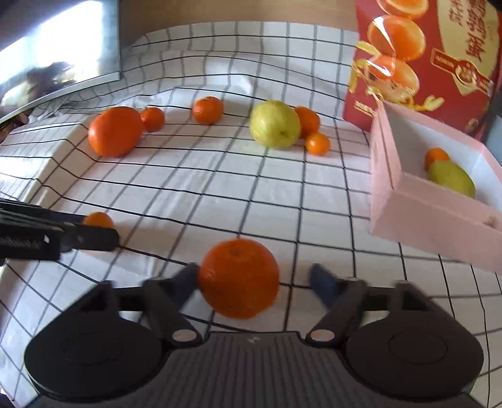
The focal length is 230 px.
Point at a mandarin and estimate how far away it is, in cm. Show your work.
Position in the image: (239, 277)
Edges: (205, 298), (274, 257)
Apparent span = √((274 - 205)² + (298 - 257)²) = 80 px
Real span ≈ 4.1 cm
Distance = focal length × real span / apparent span = 230 × 4.1 / 80 = 11.8 cm
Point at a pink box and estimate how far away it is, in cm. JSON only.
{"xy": [417, 207], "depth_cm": 14.9}
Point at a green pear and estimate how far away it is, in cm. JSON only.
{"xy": [451, 179], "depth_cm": 16.8}
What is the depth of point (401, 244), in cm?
17.9
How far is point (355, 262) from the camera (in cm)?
16.9
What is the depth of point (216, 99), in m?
0.324
